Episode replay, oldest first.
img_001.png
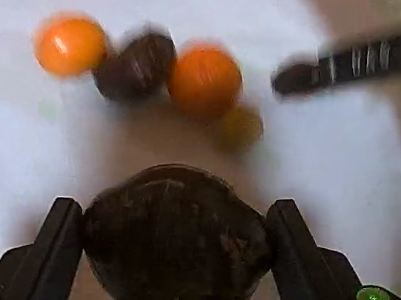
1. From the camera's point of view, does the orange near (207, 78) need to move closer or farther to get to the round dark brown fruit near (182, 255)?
closer
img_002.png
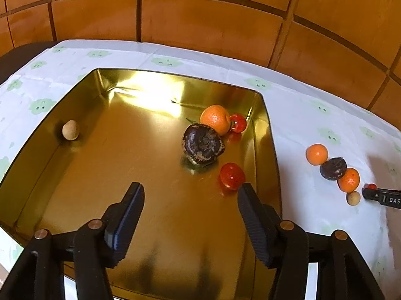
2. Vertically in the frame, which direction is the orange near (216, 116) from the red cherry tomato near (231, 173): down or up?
up
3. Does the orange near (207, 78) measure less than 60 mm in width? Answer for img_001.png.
yes
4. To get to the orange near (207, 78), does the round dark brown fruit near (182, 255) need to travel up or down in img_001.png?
up
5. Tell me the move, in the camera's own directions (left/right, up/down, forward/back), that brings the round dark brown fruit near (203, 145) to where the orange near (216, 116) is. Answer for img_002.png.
17 mm right; 37 mm up; 22 mm forward
